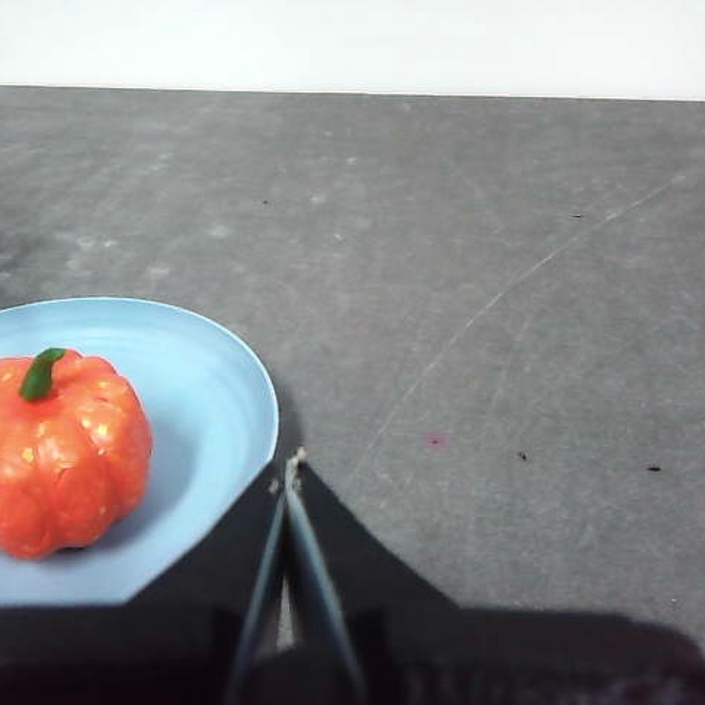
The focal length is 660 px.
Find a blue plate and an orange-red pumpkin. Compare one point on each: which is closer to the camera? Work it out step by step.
Blue plate: at (201, 376), depth ≈ 32.9 cm
Orange-red pumpkin: at (38, 456), depth ≈ 22.3 cm
Compare the depths: 22.3 < 32.9
Answer: orange-red pumpkin
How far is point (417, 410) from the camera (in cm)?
31.5
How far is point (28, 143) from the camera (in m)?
0.627
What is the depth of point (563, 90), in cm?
68.9
